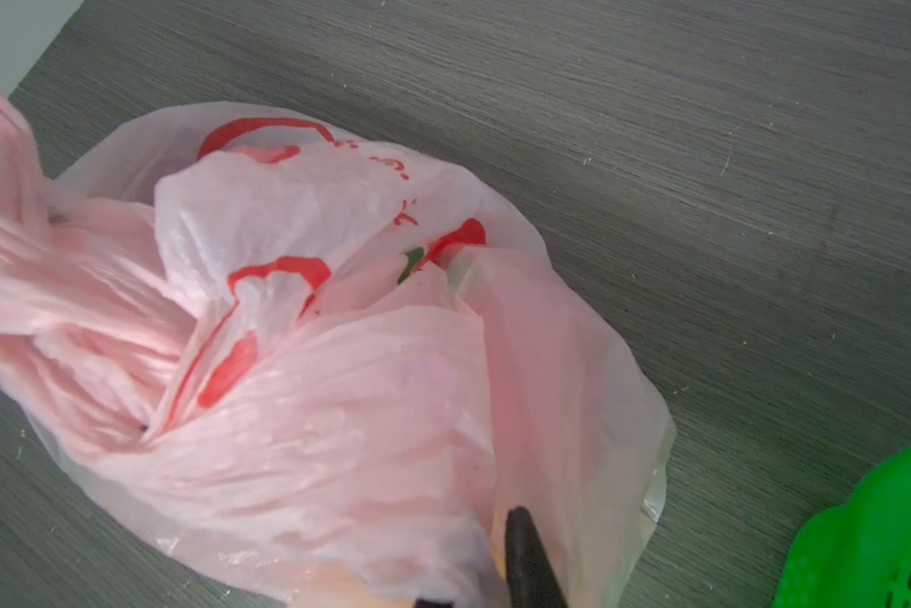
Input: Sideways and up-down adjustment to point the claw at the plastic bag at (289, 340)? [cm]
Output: left by 5.1 centimetres, then up by 3.3 centimetres
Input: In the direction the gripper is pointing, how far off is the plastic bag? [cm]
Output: 2.1 centimetres
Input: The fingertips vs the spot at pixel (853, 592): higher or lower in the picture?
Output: higher
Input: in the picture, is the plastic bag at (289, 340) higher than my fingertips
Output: yes
